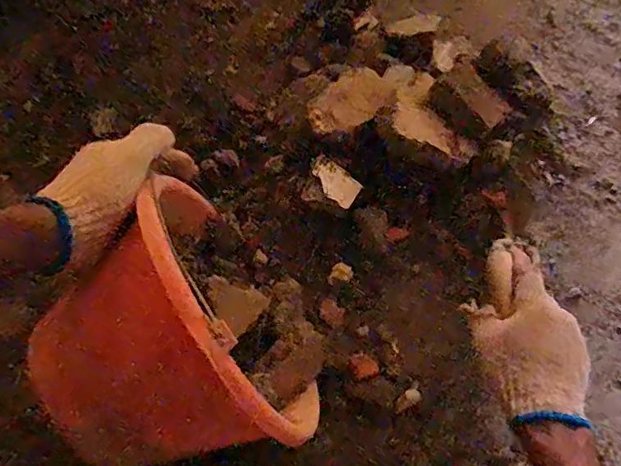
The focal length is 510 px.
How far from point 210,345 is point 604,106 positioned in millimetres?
584

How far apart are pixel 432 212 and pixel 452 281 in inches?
3.11

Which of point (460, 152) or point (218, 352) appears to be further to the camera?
point (460, 152)

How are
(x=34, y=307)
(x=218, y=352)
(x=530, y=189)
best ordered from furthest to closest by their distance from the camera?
(x=530, y=189)
(x=34, y=307)
(x=218, y=352)

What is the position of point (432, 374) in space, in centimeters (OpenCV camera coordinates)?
(13.0, 15.1, 53.1)

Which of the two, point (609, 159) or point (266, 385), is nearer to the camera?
point (266, 385)

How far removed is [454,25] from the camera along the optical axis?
665mm

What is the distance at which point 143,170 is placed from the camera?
41.2cm

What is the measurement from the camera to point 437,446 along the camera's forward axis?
51.9 cm

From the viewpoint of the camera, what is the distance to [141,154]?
1.358 ft

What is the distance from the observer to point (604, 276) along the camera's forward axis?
571mm

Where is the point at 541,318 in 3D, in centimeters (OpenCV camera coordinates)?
(20.3, 7.5, 43.5)

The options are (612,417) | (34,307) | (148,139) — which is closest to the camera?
(34,307)

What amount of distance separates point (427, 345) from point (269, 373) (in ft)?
0.588

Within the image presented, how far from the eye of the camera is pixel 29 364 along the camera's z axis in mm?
386

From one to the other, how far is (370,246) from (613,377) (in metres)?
0.304

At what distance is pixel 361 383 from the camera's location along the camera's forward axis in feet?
1.755

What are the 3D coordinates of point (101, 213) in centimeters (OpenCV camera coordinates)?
(-14.9, -1.4, 37.2)

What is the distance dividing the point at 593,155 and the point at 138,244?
543 millimetres

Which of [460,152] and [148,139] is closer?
[148,139]

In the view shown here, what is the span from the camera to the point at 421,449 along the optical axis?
1.704ft

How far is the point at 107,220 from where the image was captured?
380 mm

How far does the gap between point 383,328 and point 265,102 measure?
0.995 feet
